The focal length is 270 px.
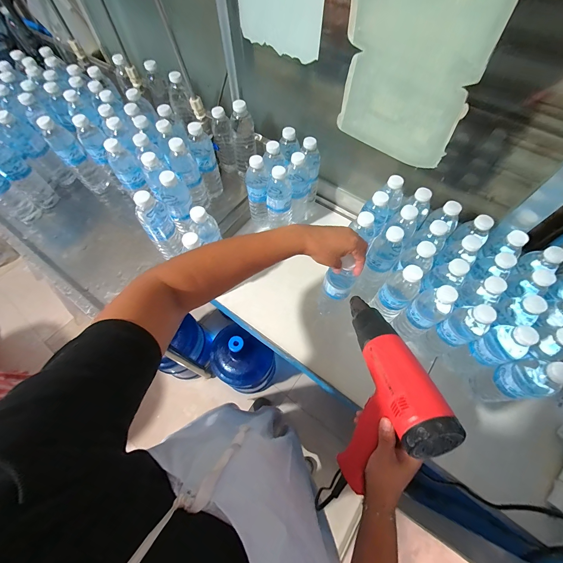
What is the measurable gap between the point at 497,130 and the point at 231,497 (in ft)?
2.89

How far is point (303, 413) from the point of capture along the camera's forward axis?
1.29 metres

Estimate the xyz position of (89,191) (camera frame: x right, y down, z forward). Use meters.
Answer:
(-0.602, -0.283, 0.851)

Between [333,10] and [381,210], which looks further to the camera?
[333,10]

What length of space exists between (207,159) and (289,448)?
64.5 cm

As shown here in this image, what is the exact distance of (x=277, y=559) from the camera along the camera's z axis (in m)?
0.22

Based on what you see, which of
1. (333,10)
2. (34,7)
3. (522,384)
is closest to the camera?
(522,384)

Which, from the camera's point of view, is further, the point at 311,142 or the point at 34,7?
the point at 34,7

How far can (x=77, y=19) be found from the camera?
0.99 m

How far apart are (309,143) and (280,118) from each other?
0.18 meters

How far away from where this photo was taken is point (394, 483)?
362 millimetres

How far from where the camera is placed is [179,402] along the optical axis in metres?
1.34

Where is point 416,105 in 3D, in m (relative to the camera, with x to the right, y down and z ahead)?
(0.249, -0.327, 0.503)

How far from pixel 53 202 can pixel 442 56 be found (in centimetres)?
100.8

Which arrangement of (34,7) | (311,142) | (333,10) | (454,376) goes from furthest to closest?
(34,7)
(333,10)
(311,142)
(454,376)

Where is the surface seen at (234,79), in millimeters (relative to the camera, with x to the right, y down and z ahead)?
(-122, -525, 706)

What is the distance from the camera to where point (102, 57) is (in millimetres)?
1081

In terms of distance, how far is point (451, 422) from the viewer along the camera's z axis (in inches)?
12.28

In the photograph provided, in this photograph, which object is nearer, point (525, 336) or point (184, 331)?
point (525, 336)

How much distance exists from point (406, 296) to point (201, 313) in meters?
1.27

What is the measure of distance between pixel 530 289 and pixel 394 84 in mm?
457

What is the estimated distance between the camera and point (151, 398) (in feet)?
4.26

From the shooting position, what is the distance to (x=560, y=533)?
46.9cm
